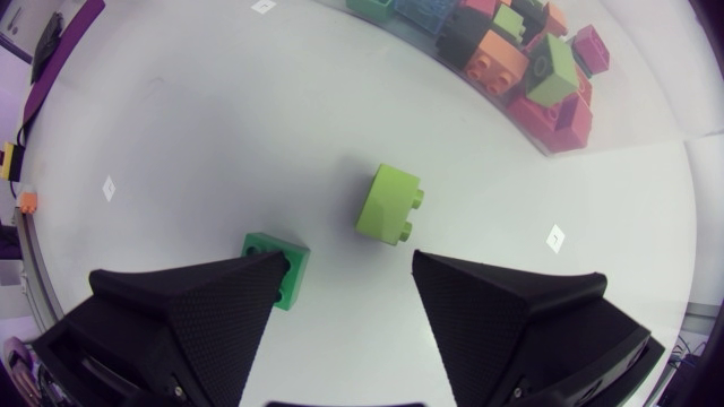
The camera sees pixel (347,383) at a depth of 13 centimeters.
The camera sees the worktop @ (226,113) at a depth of 15 centimeters.
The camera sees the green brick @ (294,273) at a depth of 12 centimeters.
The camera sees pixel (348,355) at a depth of 13 centimeters.
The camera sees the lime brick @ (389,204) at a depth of 11 centimeters.
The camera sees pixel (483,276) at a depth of 6 centimeters.
